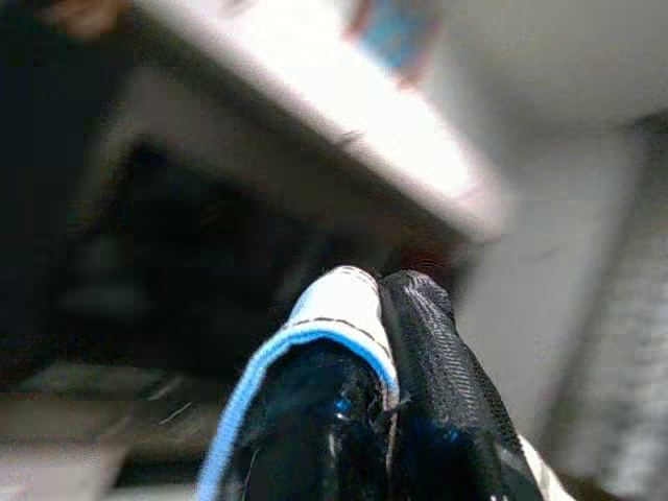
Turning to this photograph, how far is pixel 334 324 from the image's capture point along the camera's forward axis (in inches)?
2.63

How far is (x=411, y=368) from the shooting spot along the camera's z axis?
6.3 cm

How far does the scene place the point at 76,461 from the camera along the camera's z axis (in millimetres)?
898

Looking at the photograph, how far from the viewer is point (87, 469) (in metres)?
0.90

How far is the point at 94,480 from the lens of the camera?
902 mm

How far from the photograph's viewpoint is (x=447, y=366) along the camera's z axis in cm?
6.3

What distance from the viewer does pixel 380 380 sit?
6.3cm
